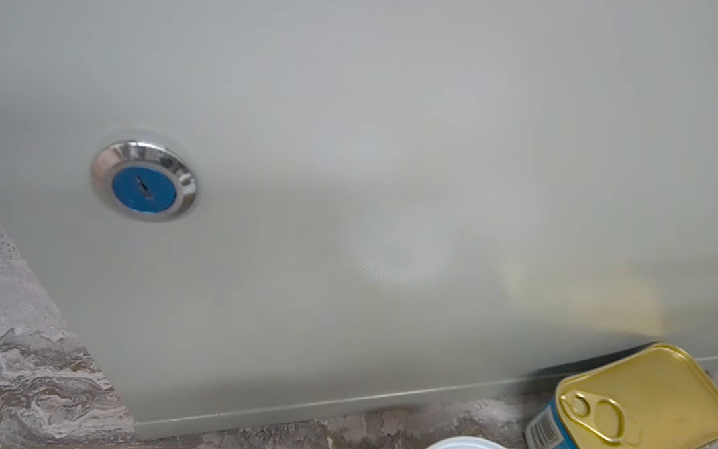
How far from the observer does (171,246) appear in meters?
0.14

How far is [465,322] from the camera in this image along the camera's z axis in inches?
8.22

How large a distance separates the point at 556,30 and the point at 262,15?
0.07m

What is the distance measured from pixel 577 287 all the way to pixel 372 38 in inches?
5.98

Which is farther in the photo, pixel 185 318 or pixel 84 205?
pixel 185 318

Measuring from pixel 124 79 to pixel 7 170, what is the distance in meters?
0.04

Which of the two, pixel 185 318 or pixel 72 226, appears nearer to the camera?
pixel 72 226

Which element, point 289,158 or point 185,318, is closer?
point 289,158

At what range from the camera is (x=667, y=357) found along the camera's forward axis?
255 millimetres

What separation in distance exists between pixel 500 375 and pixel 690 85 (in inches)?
6.95

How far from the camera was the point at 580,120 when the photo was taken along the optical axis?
0.14m

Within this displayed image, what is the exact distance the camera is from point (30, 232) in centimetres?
13.1

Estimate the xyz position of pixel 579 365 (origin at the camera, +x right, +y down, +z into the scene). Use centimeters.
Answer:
(13.7, 8.2, 26.7)

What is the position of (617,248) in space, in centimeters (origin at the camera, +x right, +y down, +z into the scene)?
(10.9, 1.0, 18.6)

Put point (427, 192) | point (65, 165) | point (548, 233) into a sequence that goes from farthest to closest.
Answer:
point (548, 233) → point (427, 192) → point (65, 165)

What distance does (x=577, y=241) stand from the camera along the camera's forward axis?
0.18 meters

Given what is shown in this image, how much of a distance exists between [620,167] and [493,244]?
0.159ft

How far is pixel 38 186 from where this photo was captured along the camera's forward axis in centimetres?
12.2

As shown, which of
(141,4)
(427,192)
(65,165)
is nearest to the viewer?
(141,4)

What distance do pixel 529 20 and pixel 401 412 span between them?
0.22 meters

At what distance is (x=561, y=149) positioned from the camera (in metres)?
0.14

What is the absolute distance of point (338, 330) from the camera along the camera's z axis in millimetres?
197

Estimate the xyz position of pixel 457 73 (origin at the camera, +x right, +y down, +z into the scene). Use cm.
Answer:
(2.5, -3.6, 11.9)
